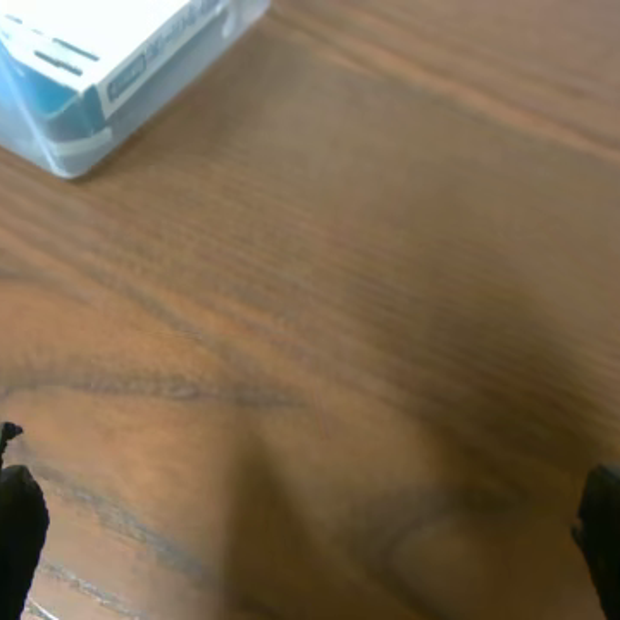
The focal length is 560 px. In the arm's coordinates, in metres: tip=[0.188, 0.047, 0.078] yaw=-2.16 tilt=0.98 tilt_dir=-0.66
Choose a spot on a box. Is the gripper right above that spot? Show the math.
Box: pixel (45, 102)
Going straight down, the gripper lands at: (274, 571)
Gap right in the image ≈ -0.102 m
Gap up in the image ≈ 0.170 m
Image right, in the arm's axes = (cos(yaw), sin(yaw)) = (cos(-2.16), sin(-2.16)) = (-0.556, -0.831)
Image up, in the arm's axes = (-sin(yaw), cos(yaw)) = (0.831, -0.556)
Move = gap right × image right + gap up × image up = -0.102 × (-0.556, -0.831) + 0.170 × (0.831, -0.556) = (0.198, -0.010) m
Goal = tip + move = (0.188, 0.047) + (0.198, -0.010) = (0.386, 0.037) m
Length of the move = √(0.198² + (-0.010)²) = 0.198 m
Lined up (within 0.02 m)? 0.198 ≥ 0.02, so no
